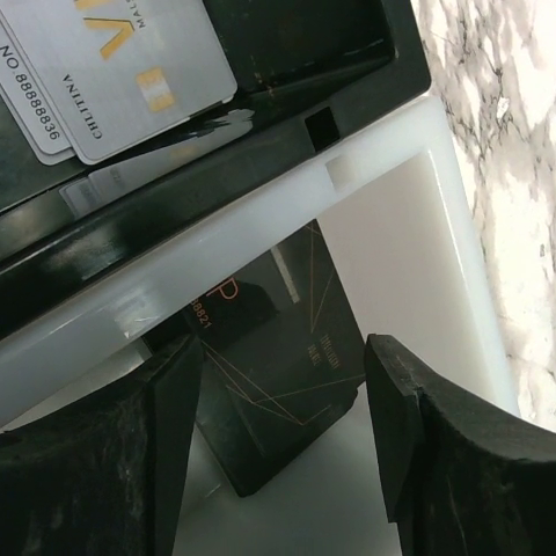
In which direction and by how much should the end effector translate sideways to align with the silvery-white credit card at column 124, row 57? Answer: It's 4.4 cm to the left.
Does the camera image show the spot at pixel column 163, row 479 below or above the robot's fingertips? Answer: In the camera image, the spot at pixel column 163, row 479 is below the robot's fingertips.
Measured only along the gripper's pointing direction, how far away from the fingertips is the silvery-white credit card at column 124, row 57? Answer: About 5.8 cm.
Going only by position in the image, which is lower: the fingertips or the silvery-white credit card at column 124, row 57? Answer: In the image, the fingertips appear lower than the silvery-white credit card at column 124, row 57.
